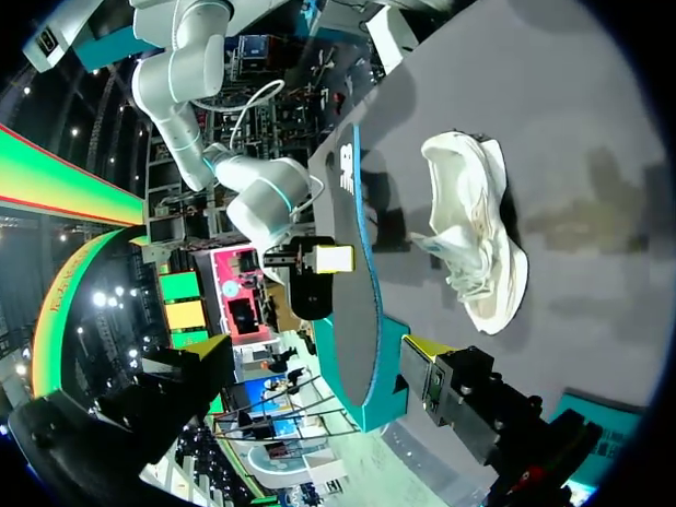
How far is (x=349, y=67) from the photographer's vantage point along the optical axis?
175.3cm

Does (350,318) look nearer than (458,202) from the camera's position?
Yes

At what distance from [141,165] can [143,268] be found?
2972 mm

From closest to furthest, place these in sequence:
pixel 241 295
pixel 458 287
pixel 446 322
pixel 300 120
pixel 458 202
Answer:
pixel 458 287
pixel 458 202
pixel 446 322
pixel 300 120
pixel 241 295

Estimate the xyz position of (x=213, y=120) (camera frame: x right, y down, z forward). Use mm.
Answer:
(-1347, -1479, 1980)

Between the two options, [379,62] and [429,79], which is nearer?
[429,79]

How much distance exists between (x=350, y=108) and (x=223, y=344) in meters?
2.337

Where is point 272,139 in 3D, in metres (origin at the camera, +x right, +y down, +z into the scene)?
(-0.714, -1.283, 2.297)

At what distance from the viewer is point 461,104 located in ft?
0.942

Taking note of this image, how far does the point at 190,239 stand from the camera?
210.3cm

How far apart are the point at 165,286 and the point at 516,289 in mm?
7340

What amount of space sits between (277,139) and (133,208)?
4769mm

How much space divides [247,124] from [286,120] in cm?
52.4

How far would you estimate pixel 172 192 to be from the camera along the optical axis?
184.5 centimetres

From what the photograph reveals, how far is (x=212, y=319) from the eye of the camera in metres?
5.989

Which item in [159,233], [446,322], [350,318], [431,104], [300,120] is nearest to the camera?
[350,318]

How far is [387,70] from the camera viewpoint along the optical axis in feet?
2.207

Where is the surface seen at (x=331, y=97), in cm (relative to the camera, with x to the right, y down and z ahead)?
(-4.6, -177.2, 220.7)

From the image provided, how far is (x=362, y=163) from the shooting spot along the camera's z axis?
61.2 centimetres

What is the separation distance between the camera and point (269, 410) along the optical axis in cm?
424.8

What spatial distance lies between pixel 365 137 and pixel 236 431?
2.661 m

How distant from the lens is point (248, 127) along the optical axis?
2.318m

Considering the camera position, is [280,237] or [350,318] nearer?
[350,318]
